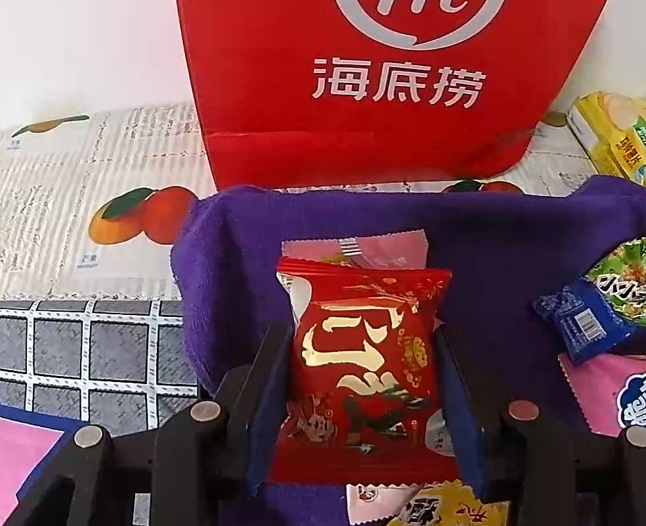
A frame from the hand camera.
i need the depth for point (412, 33)
(a) 17.1 cm
(b) 29.1 cm
a
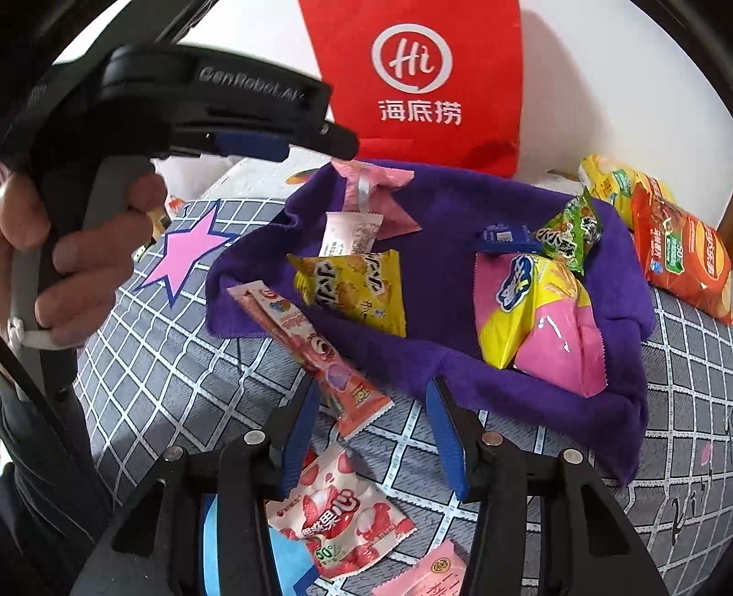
i need the depth for point (424, 323)
(a) 14.0 cm
(b) 20.2 cm
b
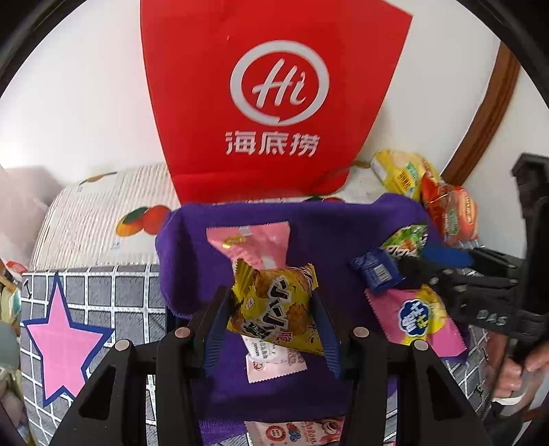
i need the depth for point (323, 305)
(a) 9.4 cm
(b) 23.1 cm
(c) 14.7 cm
(d) 36.2 cm
a
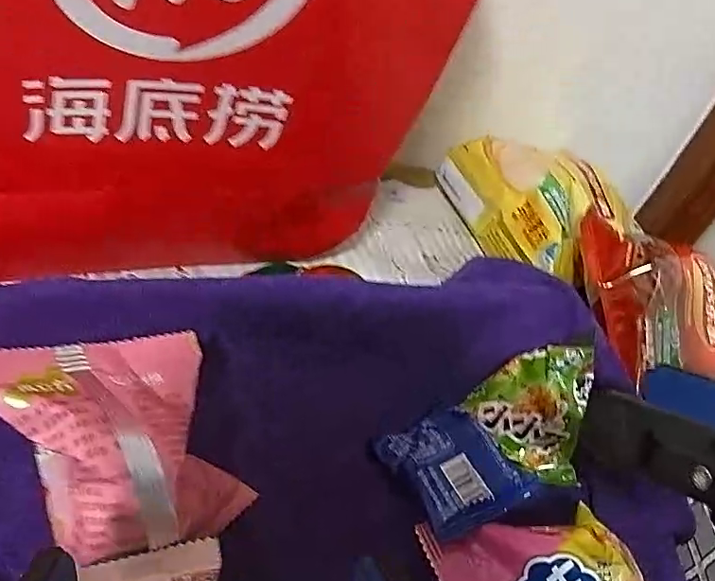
i need the depth for point (420, 424)
(a) 11.2 cm
(b) 23.8 cm
b
